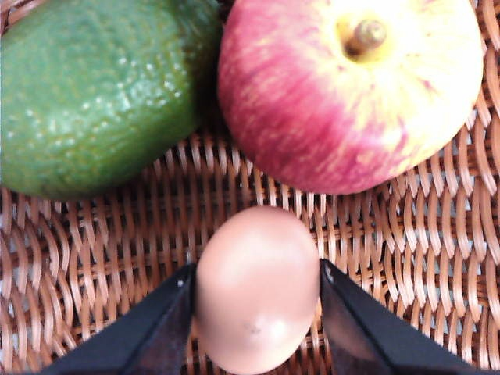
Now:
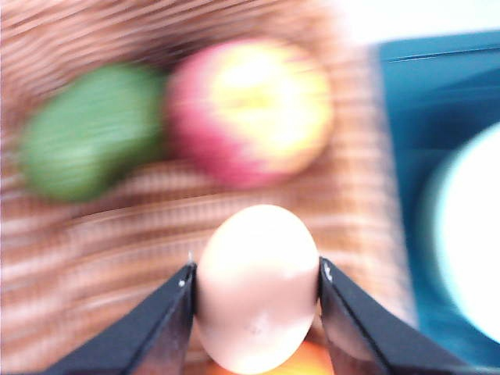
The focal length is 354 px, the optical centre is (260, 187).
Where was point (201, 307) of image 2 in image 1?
moved
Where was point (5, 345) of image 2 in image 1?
out of view
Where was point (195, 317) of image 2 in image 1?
on the gripper
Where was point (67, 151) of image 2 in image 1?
[54, 122]
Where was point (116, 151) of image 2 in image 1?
[138, 125]
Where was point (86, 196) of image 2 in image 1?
[91, 191]
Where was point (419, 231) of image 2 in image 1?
out of view
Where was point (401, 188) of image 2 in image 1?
out of view
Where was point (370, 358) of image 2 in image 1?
on the gripper
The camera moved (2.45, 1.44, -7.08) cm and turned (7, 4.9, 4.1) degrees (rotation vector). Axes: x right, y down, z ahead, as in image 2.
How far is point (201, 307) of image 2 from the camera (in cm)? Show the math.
Match in image 1: it moved, so can't triangulate
Estimated depth ≈ 11.0 cm
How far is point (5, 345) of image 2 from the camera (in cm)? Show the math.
Match in image 1: out of view, so can't triangulate
Estimated depth ≈ 16.0 cm
